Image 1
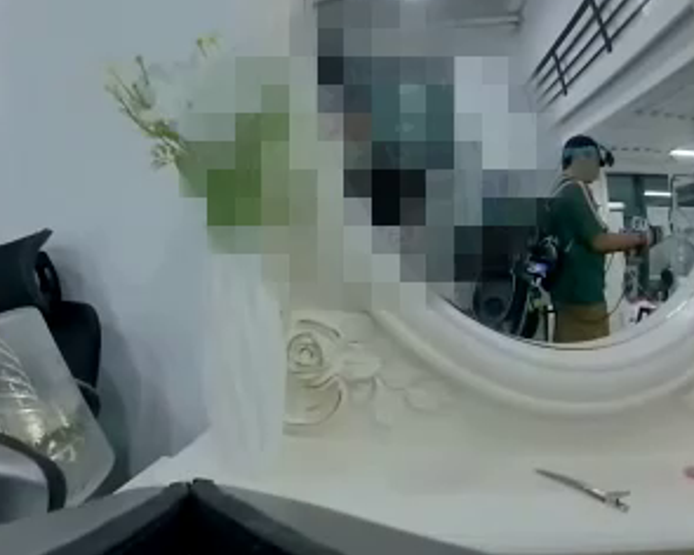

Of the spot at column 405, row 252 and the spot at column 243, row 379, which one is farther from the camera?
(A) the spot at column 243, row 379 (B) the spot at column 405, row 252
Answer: (B) the spot at column 405, row 252
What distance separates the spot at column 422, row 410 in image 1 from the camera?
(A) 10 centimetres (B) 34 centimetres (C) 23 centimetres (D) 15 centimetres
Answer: (B) 34 centimetres
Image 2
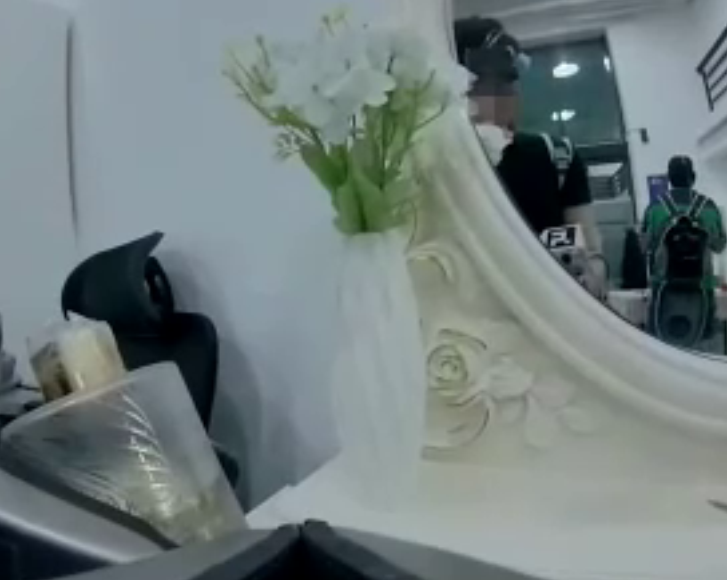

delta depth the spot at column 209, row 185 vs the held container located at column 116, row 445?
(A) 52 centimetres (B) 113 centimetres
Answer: (A) 52 centimetres
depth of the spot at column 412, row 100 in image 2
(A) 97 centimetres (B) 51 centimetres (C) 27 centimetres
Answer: (C) 27 centimetres
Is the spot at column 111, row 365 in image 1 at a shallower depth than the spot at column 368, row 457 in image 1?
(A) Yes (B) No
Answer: (B) No
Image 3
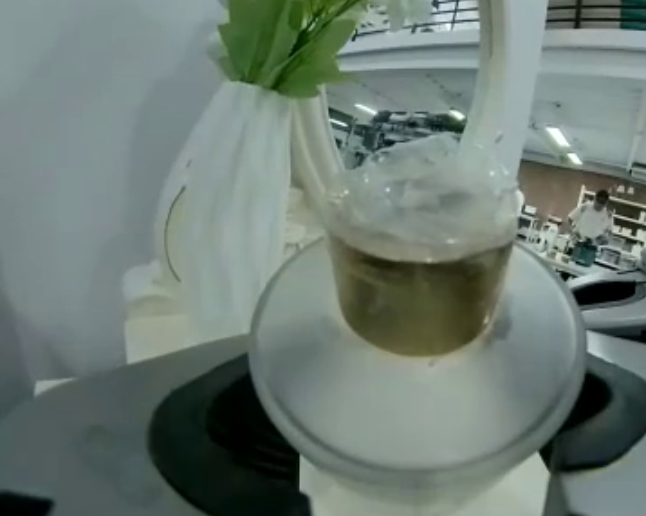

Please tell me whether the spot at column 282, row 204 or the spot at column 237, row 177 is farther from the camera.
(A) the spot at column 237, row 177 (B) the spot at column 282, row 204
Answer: (B) the spot at column 282, row 204
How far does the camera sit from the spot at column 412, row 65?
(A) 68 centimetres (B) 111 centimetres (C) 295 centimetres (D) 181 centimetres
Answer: (C) 295 centimetres
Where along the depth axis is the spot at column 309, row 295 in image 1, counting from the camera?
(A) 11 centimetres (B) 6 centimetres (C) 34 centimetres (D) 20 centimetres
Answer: (C) 34 centimetres
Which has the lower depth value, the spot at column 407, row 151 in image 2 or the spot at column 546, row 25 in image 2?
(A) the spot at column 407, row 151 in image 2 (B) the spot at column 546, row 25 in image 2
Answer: (A) the spot at column 407, row 151 in image 2
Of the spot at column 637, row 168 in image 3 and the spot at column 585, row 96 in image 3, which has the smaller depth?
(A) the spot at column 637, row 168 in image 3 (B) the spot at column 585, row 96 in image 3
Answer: (B) the spot at column 585, row 96 in image 3
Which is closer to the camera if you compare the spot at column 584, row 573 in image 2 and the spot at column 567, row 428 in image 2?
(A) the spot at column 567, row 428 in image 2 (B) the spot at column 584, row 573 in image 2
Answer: (B) the spot at column 584, row 573 in image 2
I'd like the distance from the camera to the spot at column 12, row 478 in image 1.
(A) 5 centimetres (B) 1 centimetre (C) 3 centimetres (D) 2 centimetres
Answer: (A) 5 centimetres
